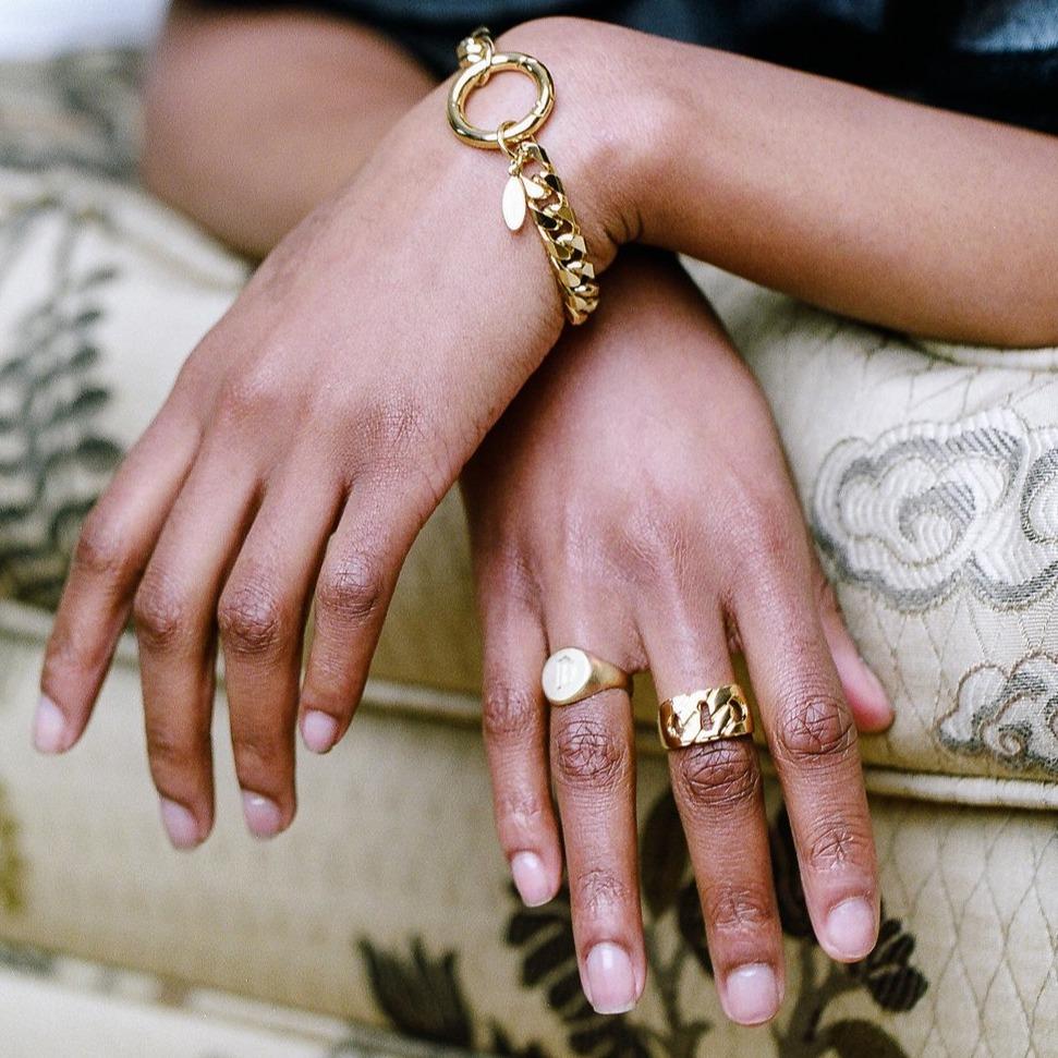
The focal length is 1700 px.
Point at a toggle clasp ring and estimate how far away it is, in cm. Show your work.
Location: (479, 77)
Endpoints: (448, 112), (550, 77)
Span in the image = sqrt((550 - 448)^2 + (112 - 77)^2) = 108 px
Physical span ≈ 2.0 cm
Depth = focal length * physical span / span in the image = 1700 * 2.0 / 108 = 31.5 cm
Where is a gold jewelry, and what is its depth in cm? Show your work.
Location: (526, 168)
Endpoints: (472, 33), (587, 316)
Span in the image = sqrt((587 - 472)^2 + (316 - 33)^2) = 305 px
Physical span ≈ 5.7 cm
Depth = focal length * physical span / span in the image = 1700 * 5.7 / 305 = 31.8 cm
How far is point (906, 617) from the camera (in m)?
0.318
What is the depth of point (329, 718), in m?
0.315
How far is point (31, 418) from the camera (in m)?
0.397
